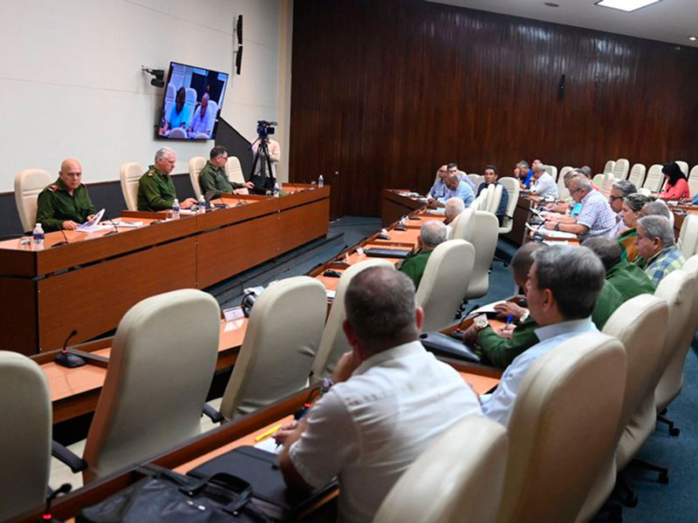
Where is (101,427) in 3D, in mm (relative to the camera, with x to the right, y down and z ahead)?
(-729, 490, 2100)

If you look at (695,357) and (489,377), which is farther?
(695,357)

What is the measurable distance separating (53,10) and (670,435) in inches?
251

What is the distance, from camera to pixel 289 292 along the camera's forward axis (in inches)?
95.2

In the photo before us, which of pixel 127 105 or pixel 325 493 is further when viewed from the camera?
pixel 127 105

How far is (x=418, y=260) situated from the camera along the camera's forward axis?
408cm

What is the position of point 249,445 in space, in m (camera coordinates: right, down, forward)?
(-0.27, 0.50, 1.92)

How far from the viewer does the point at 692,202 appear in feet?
32.3

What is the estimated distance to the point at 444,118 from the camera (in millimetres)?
13484

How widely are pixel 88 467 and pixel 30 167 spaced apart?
526 cm

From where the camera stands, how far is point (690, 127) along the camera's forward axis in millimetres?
14205

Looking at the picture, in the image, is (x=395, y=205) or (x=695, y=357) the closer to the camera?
(x=695, y=357)

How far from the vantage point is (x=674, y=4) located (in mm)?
10575

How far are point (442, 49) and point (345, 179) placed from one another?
302 centimetres

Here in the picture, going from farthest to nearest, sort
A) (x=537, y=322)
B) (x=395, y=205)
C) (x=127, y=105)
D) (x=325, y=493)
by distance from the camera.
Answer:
(x=395, y=205)
(x=127, y=105)
(x=537, y=322)
(x=325, y=493)

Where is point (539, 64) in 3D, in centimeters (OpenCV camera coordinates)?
(366, -378, 1358)

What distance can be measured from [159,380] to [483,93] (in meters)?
12.3

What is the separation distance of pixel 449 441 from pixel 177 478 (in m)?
0.75

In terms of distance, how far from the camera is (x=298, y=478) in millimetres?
1553

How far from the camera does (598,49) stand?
13.8 metres

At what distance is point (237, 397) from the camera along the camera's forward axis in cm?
248

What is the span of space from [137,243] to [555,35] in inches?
431

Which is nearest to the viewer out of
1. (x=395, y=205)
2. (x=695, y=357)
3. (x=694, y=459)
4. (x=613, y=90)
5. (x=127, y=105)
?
(x=694, y=459)
